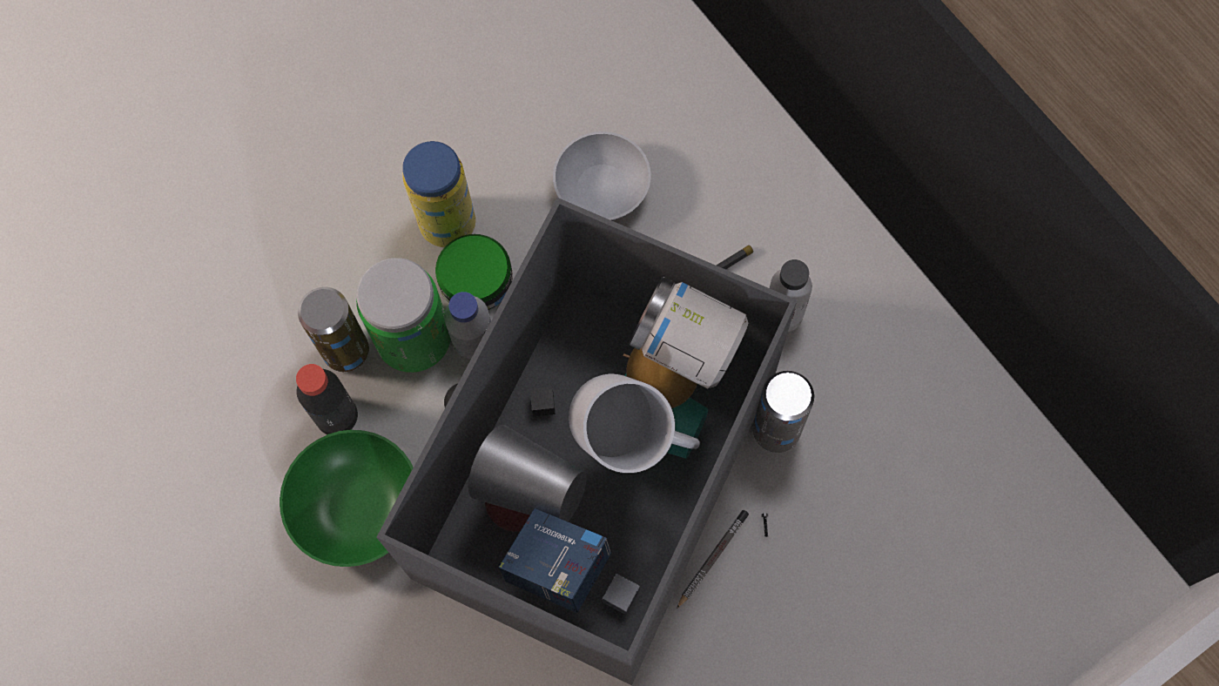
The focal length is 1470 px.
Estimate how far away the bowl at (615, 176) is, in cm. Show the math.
Real size: about 11.0 cm
Endpoints: (560, 153), (647, 190)
Size in the image = sqrt((647 - 560)^2 + (190 - 153)^2) = 95 px
Distance from the camera = focal length * real size / size in the image = 1470 * 11.0 / 95 = 170.2 cm
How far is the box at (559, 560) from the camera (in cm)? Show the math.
Real size: about 8.9 cm
Endpoints: (514, 541), (596, 577)
Size in the image = sqrt((596 - 514)^2 + (577 - 541)^2) = 90 px
Distance from the camera = focal length * real size / size in the image = 1470 * 8.9 / 90 = 145.4 cm
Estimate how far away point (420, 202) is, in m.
1.573
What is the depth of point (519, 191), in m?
1.711
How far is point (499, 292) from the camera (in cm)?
163.5
